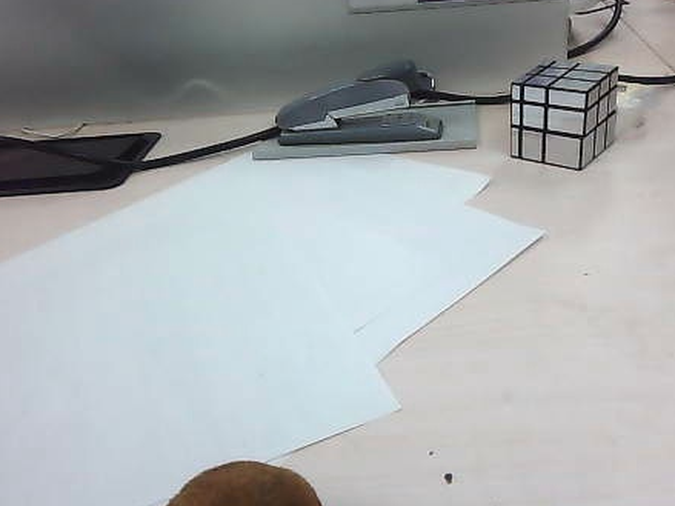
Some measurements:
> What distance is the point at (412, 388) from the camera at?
12.5 inches
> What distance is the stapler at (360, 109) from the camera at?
22.1 inches
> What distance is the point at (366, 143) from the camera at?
22.0 inches
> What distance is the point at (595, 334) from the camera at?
13.0 inches
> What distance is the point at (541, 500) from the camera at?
10.1 inches
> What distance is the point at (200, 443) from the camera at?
12.1 inches
